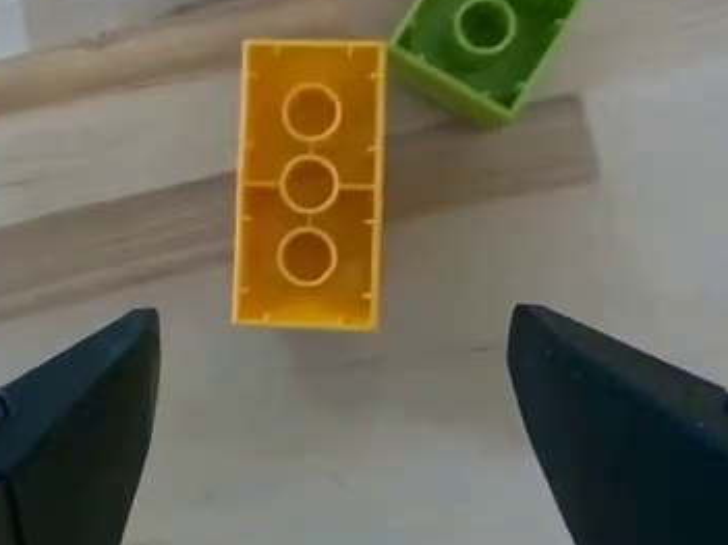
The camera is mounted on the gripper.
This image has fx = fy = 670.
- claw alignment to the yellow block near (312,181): left by 3 millimeters / up by 11 millimeters
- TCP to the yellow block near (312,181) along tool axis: 48 millimeters
